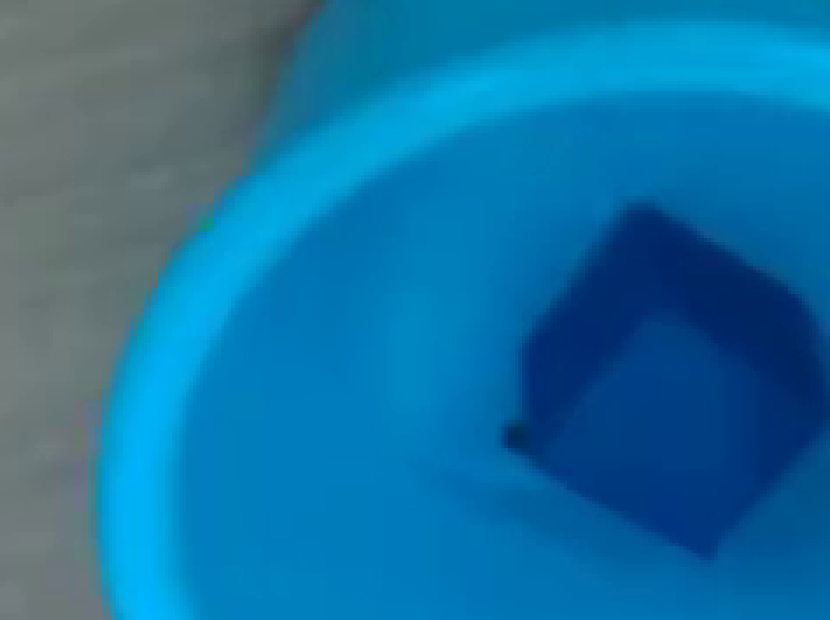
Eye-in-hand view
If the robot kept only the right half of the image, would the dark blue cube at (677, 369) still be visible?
Yes.
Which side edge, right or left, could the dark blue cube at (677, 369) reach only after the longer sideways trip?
Left.
